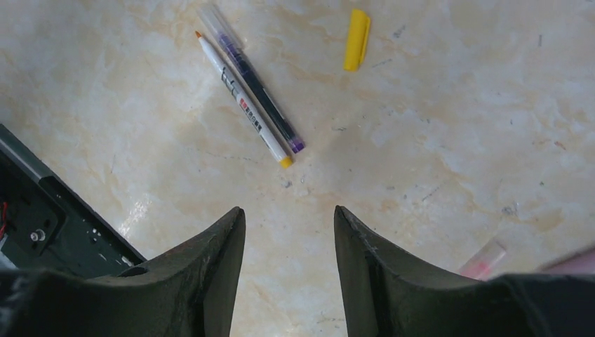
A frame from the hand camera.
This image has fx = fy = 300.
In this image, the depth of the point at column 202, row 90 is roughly 26.3 centimeters.
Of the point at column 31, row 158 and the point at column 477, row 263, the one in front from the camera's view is the point at column 477, row 263.
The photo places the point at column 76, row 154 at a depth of 30.9 centimeters.
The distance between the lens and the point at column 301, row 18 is 23.3 centimeters.
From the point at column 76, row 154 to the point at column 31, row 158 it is 6.2 centimeters.
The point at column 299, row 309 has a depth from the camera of 28.1 centimeters.
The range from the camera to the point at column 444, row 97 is 22.0 centimeters.
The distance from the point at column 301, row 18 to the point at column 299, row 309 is 25.1 centimeters.
